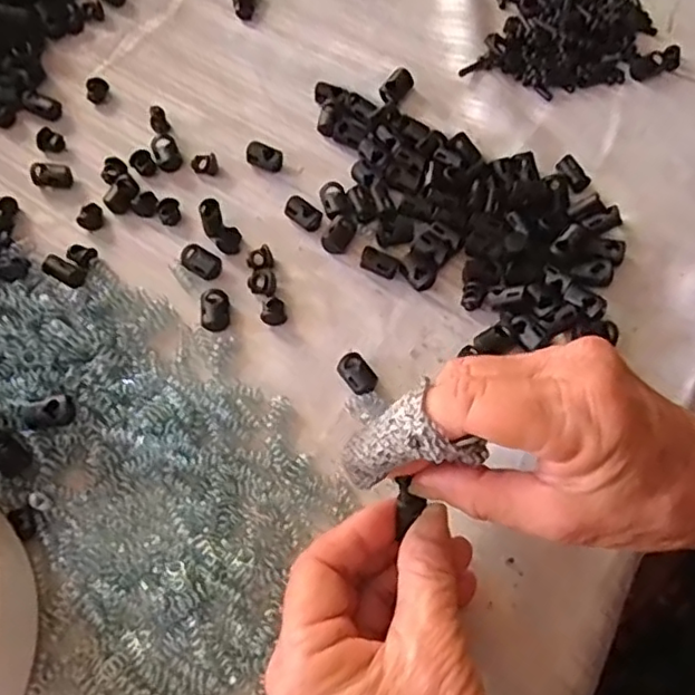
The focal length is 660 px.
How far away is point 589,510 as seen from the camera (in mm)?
212

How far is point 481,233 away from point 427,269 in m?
0.035

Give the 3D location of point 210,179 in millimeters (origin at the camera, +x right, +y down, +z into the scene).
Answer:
(-77, -94, 373)

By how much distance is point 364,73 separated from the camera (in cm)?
40.1

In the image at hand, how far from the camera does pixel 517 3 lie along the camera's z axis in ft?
1.379

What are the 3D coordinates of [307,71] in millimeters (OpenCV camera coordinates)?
(-24, -166, 403)

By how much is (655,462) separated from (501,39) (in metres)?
0.299

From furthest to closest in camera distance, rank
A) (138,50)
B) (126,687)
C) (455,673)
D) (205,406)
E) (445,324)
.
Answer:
(138,50), (445,324), (205,406), (126,687), (455,673)

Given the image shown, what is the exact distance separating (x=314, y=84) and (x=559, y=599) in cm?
31.3

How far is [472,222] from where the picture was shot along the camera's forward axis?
13.94 inches

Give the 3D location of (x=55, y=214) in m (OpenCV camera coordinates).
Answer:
(-0.158, -0.072, 0.360)

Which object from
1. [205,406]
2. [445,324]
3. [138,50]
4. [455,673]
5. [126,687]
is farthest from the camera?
[138,50]

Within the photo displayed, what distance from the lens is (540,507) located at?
0.219m

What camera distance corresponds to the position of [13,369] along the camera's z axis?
0.968 ft

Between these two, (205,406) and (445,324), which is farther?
(445,324)

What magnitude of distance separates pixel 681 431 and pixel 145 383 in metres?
0.226

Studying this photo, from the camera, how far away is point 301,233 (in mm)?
356

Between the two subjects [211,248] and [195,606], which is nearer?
[195,606]

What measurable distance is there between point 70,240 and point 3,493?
0.139 m

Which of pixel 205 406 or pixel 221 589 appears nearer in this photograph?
pixel 221 589

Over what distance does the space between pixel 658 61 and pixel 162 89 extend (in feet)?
0.972

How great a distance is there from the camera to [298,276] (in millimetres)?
346

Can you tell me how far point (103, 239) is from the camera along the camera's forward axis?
35.4 cm
